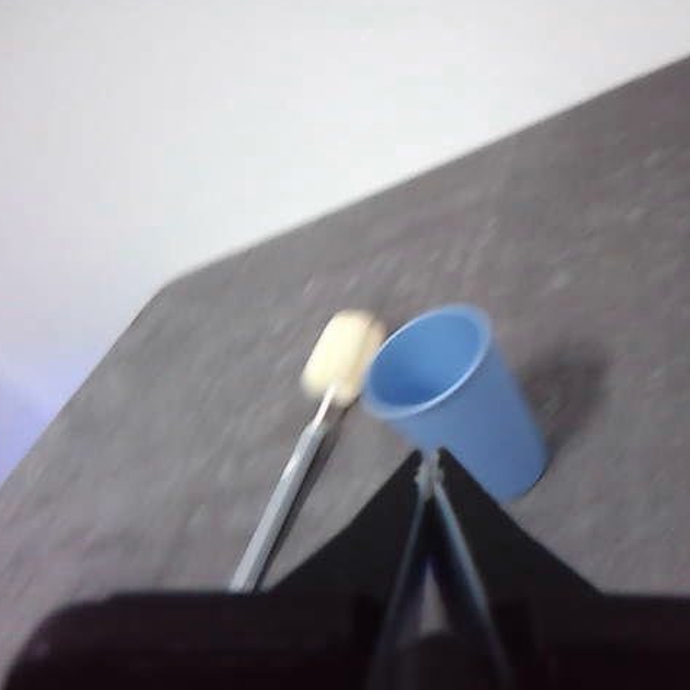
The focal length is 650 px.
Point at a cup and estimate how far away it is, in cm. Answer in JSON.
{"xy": [445, 410], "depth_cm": 33.7}
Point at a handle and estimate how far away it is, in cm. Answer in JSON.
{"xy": [250, 570], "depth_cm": 47.0}
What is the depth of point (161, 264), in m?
1.085
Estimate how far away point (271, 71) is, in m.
0.809
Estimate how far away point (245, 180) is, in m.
0.933
